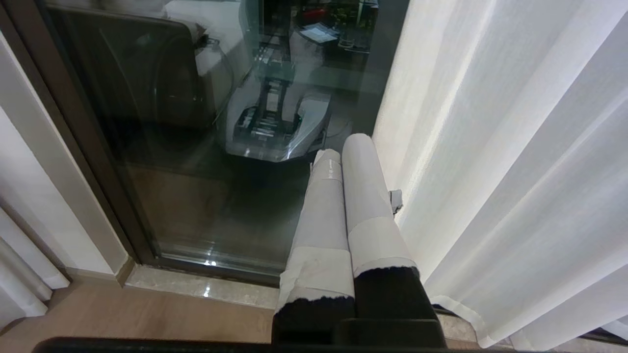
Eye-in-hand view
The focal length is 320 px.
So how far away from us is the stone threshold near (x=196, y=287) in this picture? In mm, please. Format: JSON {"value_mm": 1114}
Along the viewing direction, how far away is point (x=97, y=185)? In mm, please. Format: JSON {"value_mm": 889}
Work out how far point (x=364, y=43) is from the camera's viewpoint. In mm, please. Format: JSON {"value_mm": 547}
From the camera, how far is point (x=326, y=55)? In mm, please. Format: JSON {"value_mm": 574}
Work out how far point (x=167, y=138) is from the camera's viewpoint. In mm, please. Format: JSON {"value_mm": 774}
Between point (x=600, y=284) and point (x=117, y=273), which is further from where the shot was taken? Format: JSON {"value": "point (x=117, y=273)"}
